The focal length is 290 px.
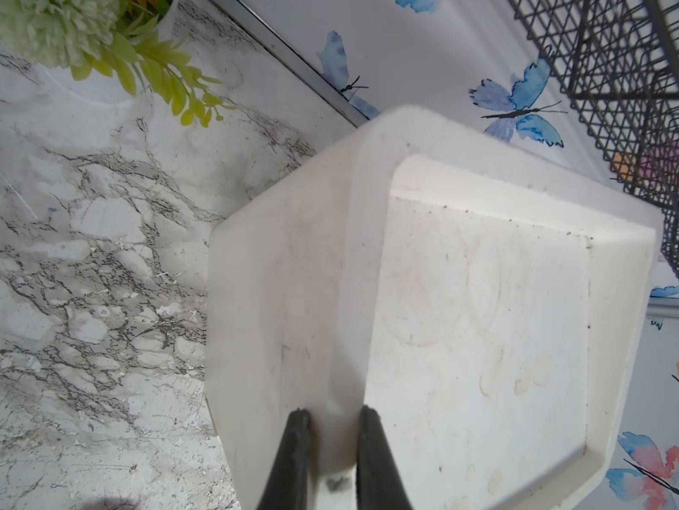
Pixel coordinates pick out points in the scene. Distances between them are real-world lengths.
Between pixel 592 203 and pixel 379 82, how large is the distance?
31.5 centimetres

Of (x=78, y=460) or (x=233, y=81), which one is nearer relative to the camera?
(x=78, y=460)

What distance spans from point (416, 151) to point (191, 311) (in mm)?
293

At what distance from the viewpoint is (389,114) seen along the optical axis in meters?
0.083

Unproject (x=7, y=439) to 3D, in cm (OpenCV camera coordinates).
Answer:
(-28.3, 14.6, 22.4)

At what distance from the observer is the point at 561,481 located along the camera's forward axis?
204 mm

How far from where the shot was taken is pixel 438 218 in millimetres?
151

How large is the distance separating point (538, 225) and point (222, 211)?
0.289 metres

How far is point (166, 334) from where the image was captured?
28.8 cm

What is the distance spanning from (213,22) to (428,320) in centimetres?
36.9

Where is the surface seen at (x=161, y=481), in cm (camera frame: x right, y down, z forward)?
(-18.7, 22.2, 28.6)

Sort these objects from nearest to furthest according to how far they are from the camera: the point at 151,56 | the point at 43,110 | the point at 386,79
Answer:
the point at 151,56, the point at 43,110, the point at 386,79

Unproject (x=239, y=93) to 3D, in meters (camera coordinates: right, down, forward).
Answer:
(-0.116, -0.174, 0.331)

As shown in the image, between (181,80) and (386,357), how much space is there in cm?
21.2

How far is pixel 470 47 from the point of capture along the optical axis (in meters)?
0.323

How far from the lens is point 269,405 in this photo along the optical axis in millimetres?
113

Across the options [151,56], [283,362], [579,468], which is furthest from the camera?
[579,468]

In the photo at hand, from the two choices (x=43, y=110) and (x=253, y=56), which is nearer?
(x=43, y=110)

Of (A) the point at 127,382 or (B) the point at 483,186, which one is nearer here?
(B) the point at 483,186

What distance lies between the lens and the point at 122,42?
0.525 feet

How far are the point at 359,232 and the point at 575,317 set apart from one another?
217mm

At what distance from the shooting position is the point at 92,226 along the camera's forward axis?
0.256 metres

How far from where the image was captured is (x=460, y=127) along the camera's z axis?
0.100 m
